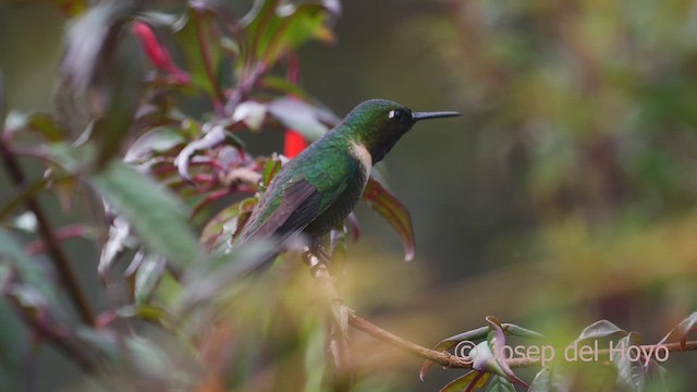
**Question:** The hummingbird near (329, 178) — depth (cm)? Roughly is fine. Leave out the unit.
**Answer:** 52

**Question:** Does the hummingbird near (329, 178) fit in 1 cm of space side to side? Return a boolean.
**Answer:** false

